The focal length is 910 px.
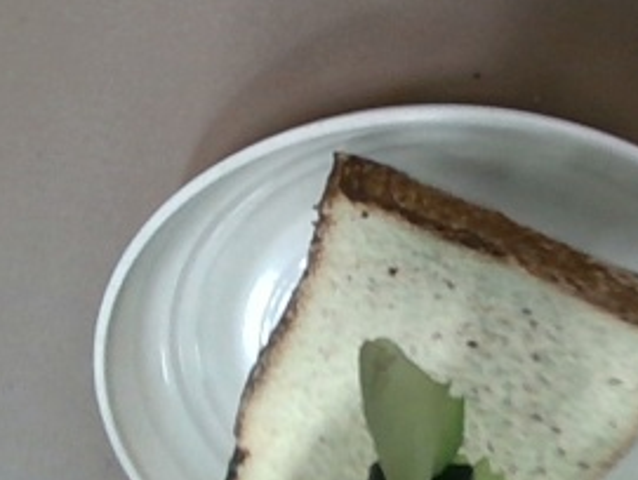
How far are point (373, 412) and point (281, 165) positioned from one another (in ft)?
0.31

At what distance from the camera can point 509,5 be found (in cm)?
20.3

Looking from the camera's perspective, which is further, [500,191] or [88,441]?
[88,441]

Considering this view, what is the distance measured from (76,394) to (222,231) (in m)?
0.10

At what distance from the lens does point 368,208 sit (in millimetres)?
220

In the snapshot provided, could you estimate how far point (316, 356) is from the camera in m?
0.25

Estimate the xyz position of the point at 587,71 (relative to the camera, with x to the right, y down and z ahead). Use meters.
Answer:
(0.063, -0.040, 0.207)

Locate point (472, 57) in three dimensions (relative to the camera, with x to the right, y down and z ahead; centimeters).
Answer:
(3.6, -4.3, 21.2)

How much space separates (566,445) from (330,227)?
0.311ft

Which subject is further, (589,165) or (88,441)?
(88,441)

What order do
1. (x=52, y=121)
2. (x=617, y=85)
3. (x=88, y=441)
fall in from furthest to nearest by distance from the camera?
1. (x=88, y=441)
2. (x=52, y=121)
3. (x=617, y=85)

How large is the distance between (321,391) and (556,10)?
0.404 ft

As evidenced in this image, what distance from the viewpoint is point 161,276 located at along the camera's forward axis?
9.95 inches

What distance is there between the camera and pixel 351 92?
225 millimetres

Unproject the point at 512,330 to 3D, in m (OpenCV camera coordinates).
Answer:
(0.050, 0.024, 0.233)

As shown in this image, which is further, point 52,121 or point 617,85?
point 52,121

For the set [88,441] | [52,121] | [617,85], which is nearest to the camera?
[617,85]

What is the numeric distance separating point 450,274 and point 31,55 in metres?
0.12

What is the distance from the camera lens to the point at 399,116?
7.71 inches

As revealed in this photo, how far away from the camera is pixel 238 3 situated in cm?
21.9

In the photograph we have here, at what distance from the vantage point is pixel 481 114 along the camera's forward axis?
194mm

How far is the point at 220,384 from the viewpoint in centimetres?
27.9

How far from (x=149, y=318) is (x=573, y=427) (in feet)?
0.39
